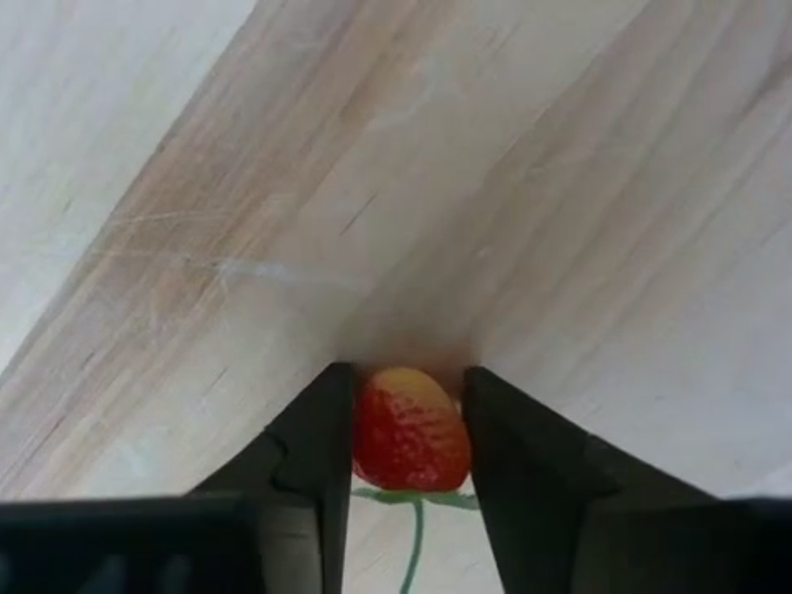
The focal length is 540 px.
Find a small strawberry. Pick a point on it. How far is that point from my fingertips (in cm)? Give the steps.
Where the fingertips would meet: at (418, 395), depth ≈ 11.0 cm
Small strawberry: at (411, 433), depth ≈ 9.2 cm
Forward = object depth - fingertip depth = 9.2 - 11.0 = -1.8 cm
Right of the fingertips ≈ -0.3 cm
Down from the fingertips ≈ 0.4 cm
Total distance = √(forward² + right² + down²) = √((-1.8)² + (-0.3)² + 0.4²) = 1.9 cm
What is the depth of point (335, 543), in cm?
7.4
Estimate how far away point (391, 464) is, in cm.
9.3
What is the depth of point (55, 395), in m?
0.108
